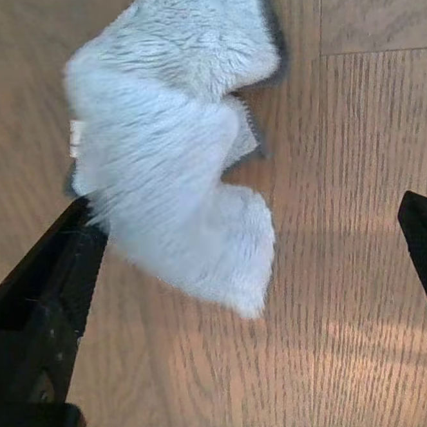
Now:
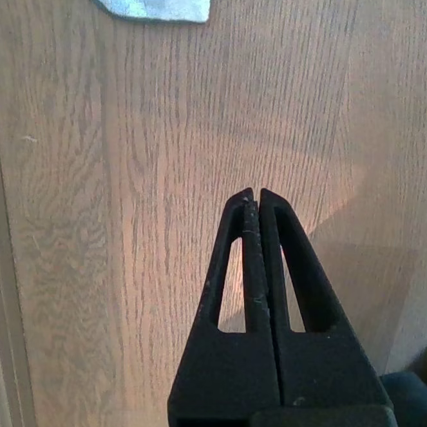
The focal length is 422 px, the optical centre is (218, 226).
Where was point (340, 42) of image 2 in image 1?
out of view
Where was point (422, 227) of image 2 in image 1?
out of view
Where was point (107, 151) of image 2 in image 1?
[159, 376]
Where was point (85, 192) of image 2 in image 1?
[137, 419]
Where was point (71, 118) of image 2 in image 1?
[106, 342]
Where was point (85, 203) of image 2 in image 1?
out of view
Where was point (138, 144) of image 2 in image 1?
[201, 367]
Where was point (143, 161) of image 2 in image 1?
[210, 386]
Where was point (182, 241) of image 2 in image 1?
out of view
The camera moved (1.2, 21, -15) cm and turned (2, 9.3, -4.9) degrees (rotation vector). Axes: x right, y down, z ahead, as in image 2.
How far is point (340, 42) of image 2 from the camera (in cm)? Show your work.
Match in image 1: out of view, so can't triangulate
Depth by eye ≈ 42.7 cm
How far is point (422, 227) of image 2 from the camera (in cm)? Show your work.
Match in image 1: out of view, so can't triangulate
Depth by eye ≈ 50.4 cm
